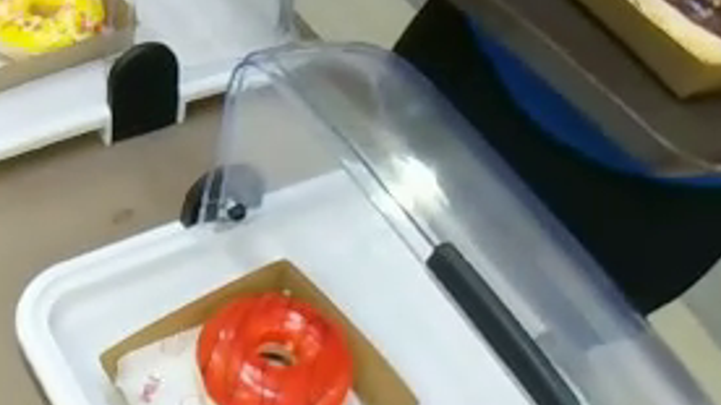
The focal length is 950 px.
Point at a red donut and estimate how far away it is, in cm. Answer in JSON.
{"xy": [272, 356], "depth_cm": 54.6}
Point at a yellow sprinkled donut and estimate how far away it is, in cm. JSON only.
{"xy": [45, 14], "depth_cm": 70.1}
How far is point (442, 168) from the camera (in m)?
0.456
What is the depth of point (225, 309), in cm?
56.4
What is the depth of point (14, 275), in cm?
59.1
